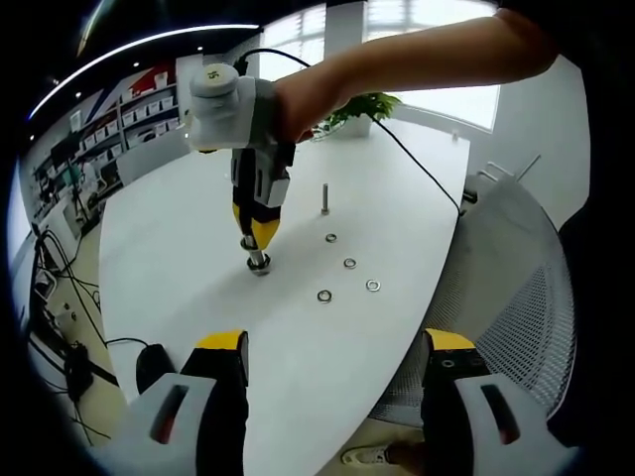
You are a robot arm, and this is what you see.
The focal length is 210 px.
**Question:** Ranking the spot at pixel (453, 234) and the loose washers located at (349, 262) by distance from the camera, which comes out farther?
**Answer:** The spot at pixel (453, 234)

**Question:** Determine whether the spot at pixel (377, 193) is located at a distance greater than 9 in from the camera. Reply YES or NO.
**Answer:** YES

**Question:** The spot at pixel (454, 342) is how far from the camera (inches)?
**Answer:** Roughly 3.3 in

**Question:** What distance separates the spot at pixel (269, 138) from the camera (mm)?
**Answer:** Roughly 158 mm

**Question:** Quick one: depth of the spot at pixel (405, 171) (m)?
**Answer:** Roughly 0.613 m

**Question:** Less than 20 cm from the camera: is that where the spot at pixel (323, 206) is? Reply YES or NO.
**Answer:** NO

